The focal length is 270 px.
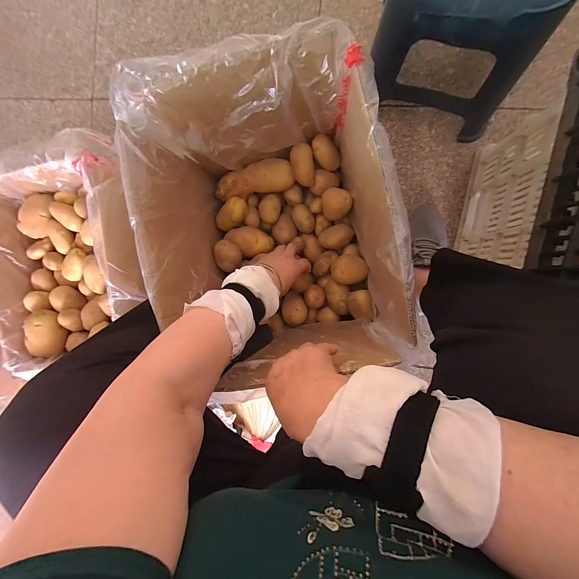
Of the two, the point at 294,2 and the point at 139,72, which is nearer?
the point at 139,72

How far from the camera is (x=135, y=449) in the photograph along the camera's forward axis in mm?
180

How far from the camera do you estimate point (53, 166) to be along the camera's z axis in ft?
1.65

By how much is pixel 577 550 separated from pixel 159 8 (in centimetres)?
112.1

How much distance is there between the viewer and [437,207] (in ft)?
2.03

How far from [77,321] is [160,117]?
0.47 meters

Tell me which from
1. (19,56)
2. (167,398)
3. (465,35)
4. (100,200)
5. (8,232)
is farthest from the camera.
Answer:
(19,56)

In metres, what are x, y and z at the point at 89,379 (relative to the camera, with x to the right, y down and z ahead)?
(-0.224, 0.101, 0.300)

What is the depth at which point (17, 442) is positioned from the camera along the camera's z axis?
25.1cm

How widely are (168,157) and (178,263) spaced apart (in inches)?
6.46

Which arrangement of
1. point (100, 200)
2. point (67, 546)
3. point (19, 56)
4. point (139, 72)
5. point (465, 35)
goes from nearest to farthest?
1. point (67, 546)
2. point (139, 72)
3. point (465, 35)
4. point (100, 200)
5. point (19, 56)

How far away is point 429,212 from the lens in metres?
0.57

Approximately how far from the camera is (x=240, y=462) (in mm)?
333

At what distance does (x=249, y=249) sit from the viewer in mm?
552

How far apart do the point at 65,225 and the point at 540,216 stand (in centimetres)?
85.2

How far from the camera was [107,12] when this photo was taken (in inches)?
27.66

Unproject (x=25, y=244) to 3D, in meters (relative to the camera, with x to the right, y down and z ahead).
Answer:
(-0.599, -0.101, 0.606)

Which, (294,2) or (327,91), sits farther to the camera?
(294,2)

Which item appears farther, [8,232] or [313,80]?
[8,232]

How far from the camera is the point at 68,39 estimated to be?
731mm

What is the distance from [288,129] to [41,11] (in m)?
0.90

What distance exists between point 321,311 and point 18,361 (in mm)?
652

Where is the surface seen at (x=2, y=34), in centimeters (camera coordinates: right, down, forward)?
(-81.9, -72.7, 76.3)
